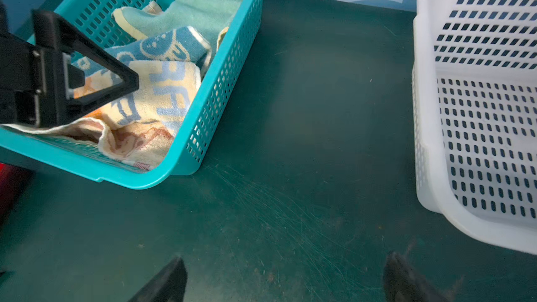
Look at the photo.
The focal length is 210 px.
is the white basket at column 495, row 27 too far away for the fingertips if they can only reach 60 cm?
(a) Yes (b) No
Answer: b
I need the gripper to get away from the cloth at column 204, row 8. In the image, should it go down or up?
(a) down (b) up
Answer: a
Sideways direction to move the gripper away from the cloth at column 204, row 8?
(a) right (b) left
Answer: a
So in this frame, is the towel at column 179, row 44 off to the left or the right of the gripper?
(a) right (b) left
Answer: b
